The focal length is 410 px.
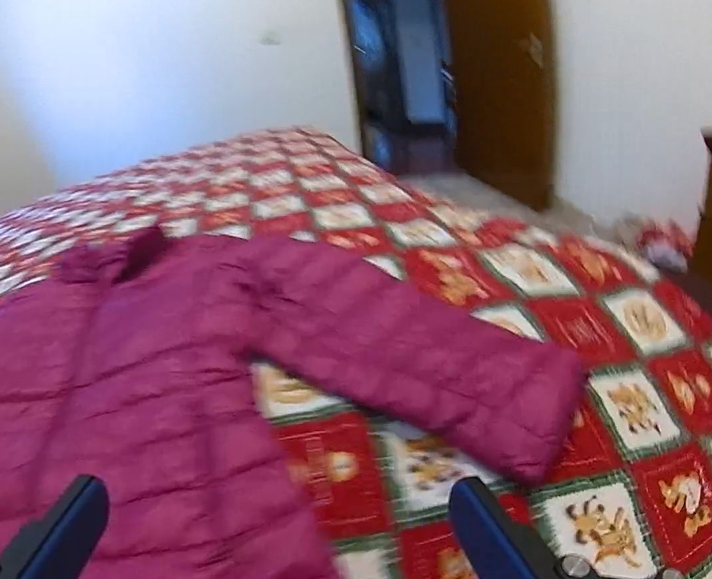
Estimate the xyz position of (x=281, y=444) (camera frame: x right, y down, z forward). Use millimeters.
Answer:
(-53, 112, 277)

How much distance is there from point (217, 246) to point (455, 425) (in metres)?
0.35

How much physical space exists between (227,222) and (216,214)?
0.06 m

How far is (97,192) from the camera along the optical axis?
1.01 metres

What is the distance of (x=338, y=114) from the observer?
238.9cm

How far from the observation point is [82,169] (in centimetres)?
198.7

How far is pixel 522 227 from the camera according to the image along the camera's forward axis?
59.6 centimetres

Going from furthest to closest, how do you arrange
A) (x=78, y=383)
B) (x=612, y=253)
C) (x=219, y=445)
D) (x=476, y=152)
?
(x=476, y=152) > (x=612, y=253) > (x=78, y=383) > (x=219, y=445)

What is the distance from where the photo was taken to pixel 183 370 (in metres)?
0.32

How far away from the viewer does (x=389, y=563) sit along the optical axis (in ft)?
0.67

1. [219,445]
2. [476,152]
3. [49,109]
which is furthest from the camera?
[476,152]

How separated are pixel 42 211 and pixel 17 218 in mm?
144

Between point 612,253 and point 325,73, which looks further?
point 325,73

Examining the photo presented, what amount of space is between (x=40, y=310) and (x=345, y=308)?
1.316ft

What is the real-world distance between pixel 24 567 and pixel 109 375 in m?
0.32

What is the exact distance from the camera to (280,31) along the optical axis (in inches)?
79.61

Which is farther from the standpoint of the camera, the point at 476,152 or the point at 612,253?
the point at 476,152

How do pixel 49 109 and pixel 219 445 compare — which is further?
pixel 49 109

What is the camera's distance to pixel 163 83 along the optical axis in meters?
1.95

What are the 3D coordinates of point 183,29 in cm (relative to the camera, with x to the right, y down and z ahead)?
(-85.7, -153.2, 183.3)

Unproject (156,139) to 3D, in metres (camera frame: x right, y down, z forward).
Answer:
(-1.106, -0.927, 2.089)

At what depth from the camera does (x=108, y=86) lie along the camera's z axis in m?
1.83

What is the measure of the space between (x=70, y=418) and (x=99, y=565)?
15.9 centimetres
